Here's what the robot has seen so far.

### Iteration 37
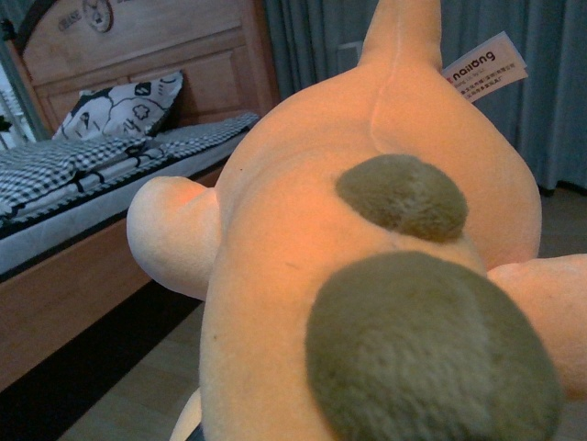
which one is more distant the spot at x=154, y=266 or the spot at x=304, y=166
The spot at x=154, y=266

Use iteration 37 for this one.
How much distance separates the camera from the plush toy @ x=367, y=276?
2.4 inches


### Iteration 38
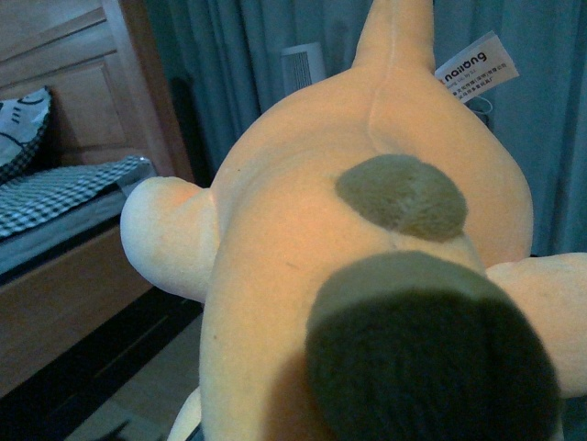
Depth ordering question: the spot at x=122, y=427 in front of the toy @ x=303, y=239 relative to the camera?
Nope

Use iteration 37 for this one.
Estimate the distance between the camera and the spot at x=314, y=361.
2.3 inches

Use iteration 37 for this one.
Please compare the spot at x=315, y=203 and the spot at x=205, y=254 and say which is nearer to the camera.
The spot at x=315, y=203

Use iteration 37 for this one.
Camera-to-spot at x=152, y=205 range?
5.3 inches

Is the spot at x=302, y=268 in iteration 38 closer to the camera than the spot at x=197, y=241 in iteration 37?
Yep

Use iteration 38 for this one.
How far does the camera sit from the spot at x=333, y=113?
4.6 inches

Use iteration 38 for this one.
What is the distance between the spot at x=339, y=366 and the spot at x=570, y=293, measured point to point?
2.6 inches

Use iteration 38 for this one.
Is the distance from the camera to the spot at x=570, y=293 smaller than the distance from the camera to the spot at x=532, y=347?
Nope

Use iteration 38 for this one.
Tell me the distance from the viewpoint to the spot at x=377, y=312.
2.5 inches

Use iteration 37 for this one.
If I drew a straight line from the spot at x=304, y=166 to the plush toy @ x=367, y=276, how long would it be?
1.1 inches

